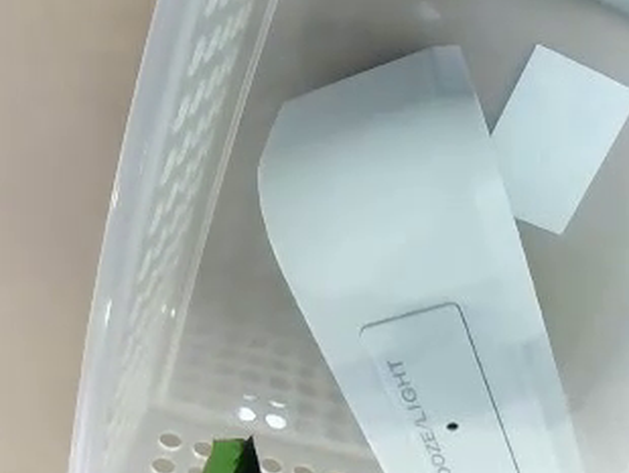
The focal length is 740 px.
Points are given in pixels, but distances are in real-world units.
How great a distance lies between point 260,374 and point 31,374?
0.281 feet

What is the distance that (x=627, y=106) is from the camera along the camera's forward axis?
0.650 feet

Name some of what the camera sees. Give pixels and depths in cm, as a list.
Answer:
- alarm clock (418, 380): 16.6 cm
- small flat white square (563, 141): 20.5 cm

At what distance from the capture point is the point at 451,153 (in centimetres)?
14.4

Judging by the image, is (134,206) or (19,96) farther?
(19,96)

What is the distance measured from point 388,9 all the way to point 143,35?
0.068 metres

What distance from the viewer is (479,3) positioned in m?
0.188

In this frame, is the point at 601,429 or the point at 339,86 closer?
the point at 339,86

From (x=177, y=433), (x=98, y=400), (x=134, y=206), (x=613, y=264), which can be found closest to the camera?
(x=134, y=206)

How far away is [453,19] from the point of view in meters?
0.191

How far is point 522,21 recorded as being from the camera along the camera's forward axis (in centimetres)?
18.9

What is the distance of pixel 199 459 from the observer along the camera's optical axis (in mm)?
239

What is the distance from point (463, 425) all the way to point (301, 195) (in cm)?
6.9

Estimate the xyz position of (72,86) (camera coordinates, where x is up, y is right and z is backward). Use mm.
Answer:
(43, -71, -204)

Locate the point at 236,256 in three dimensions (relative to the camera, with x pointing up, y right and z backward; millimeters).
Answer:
(-6, -24, -227)

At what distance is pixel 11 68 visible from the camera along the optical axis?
202 mm

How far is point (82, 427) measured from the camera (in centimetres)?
16.6

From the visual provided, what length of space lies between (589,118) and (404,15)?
0.062 m
